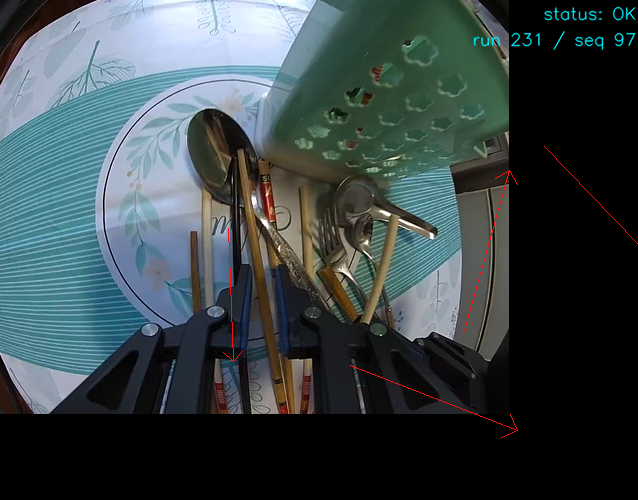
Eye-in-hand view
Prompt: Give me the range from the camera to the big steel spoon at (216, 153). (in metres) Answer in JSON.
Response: {"answer_m": 0.129}

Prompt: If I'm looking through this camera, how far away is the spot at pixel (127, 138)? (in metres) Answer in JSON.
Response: {"answer_m": 0.133}

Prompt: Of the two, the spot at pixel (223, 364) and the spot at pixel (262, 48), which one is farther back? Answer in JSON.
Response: {"answer": "spot at pixel (262, 48)"}

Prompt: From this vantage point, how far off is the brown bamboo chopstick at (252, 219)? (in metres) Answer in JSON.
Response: {"answer_m": 0.137}

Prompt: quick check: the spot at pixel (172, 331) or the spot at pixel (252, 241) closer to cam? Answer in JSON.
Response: {"answer": "spot at pixel (172, 331)"}

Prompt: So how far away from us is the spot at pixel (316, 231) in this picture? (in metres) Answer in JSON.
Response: {"answer_m": 0.156}

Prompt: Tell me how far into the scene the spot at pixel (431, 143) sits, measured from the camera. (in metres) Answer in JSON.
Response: {"answer_m": 0.079}

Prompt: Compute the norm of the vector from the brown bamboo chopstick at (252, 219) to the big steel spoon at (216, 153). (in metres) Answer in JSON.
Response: {"answer_m": 0.048}

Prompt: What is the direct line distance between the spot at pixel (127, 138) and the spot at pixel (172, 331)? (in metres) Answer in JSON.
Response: {"answer_m": 0.134}

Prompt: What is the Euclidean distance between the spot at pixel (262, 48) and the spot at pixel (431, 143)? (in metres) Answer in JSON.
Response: {"answer_m": 0.176}

